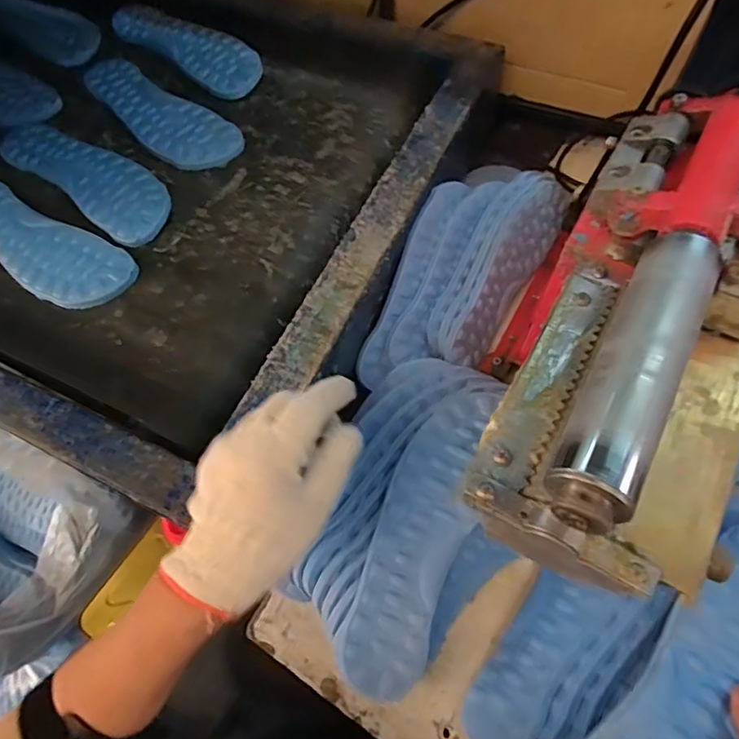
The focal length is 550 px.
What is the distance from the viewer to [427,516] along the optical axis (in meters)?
0.419

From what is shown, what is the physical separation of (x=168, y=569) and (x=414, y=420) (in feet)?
0.751

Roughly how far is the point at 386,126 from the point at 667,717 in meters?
0.559

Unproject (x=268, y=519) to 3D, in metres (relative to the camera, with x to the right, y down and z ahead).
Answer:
(-0.056, 0.083, 0.299)

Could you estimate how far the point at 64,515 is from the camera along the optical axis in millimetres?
727

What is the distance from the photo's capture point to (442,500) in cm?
41.9

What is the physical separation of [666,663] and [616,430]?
0.674 ft

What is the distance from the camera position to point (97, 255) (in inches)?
19.83

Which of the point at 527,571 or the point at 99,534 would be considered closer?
the point at 527,571

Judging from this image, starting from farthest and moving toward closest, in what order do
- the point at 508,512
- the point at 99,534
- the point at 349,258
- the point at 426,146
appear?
the point at 99,534, the point at 426,146, the point at 349,258, the point at 508,512

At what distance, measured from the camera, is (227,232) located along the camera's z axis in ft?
1.710

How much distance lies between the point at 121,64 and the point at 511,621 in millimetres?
726

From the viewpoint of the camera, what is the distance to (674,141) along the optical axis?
0.368m

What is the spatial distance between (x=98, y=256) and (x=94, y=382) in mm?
131

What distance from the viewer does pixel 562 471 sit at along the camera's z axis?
0.809ft

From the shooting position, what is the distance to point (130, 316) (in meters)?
0.483

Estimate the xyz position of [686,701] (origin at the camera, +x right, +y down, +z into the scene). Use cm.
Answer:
(19.3, 20.3, 34.1)

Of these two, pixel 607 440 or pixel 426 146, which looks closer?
pixel 607 440

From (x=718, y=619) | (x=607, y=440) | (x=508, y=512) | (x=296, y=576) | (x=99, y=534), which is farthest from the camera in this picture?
(x=99, y=534)

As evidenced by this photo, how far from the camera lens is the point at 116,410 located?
1.456 ft

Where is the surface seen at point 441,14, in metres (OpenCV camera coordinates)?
(0.082, -0.404, 0.629)

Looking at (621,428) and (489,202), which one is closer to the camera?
(621,428)

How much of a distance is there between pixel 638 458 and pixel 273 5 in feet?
2.175
